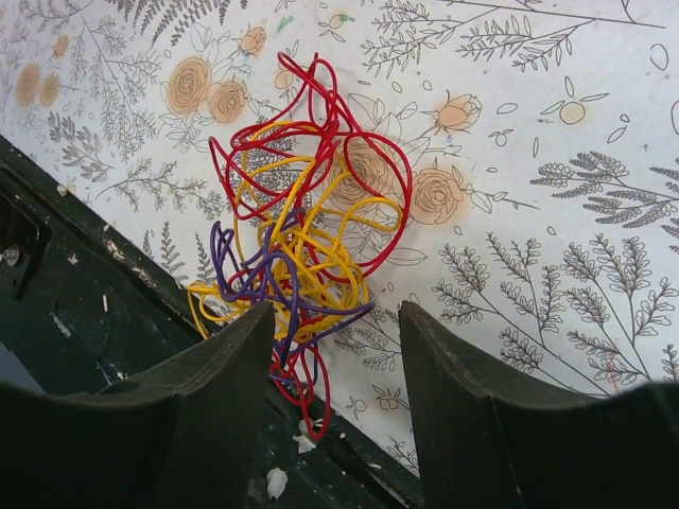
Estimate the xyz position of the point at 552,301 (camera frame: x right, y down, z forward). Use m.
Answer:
(0.085, 0.017, 0.165)

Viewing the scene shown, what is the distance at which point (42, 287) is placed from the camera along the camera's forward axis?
1.122 feet

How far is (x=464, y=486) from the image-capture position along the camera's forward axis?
0.235 feet

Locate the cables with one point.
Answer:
[301,228]

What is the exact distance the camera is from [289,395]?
0.22 metres

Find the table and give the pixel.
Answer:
(552,160)

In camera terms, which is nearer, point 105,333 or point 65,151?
point 105,333

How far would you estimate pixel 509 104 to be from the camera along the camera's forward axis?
17.9 cm

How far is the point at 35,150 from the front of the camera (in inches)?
14.24

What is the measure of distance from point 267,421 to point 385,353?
83 mm

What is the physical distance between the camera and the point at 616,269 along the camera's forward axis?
0.512 feet

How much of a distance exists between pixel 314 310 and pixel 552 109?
0.419ft

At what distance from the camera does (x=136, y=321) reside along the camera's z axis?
286 millimetres

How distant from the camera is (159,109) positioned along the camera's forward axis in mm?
287

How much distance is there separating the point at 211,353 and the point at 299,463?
15.0cm

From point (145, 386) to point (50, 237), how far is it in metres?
0.34

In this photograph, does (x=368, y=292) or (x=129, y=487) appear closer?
(x=129, y=487)

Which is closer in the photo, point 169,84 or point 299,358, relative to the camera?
point 299,358

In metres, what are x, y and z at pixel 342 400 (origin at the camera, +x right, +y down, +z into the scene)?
(0.001, 0.069, 0.205)
